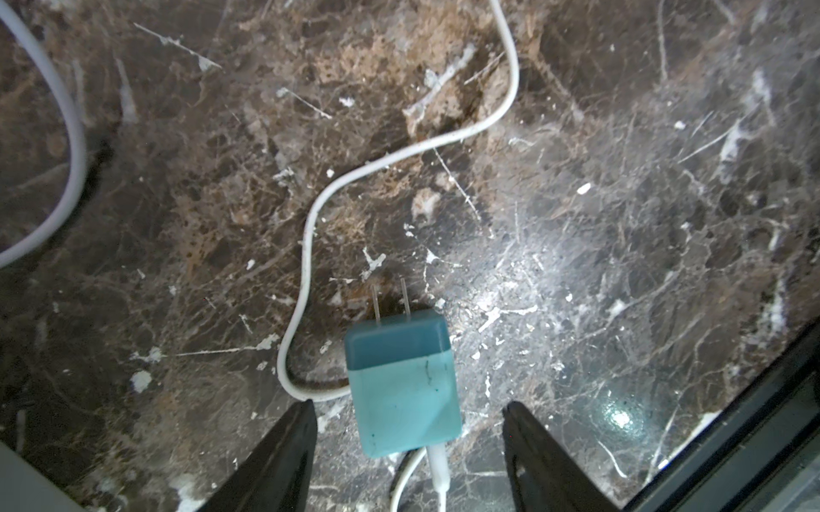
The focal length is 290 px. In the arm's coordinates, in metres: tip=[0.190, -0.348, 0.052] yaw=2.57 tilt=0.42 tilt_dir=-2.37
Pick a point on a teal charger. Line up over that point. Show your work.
Teal charger: at (401, 377)
Going straight down, the gripper lands at: (403, 397)
Gap right in the picture: about -0.001 m
Gap up in the picture: about 0.007 m
Picture right, in the arm's axes = (cos(yaw), sin(yaw)) = (cos(2.57), sin(2.57)) = (-0.841, 0.541)
Picture up, in the arm's axes = (-sin(yaw), cos(yaw)) = (-0.541, -0.841)
Move = gap right * picture right + gap up * picture up = -0.001 * (-0.841, 0.541) + 0.007 * (-0.541, -0.841) = (-0.003, -0.006) m
Goal = tip + move = (0.190, -0.348) + (-0.003, -0.006) = (0.187, -0.354) m
Length of the move = sqrt((-0.003)^2 + (-0.006)^2) = 0.007 m
Already lined up (within 0.02 m)? 0.007 < 0.02, so yes
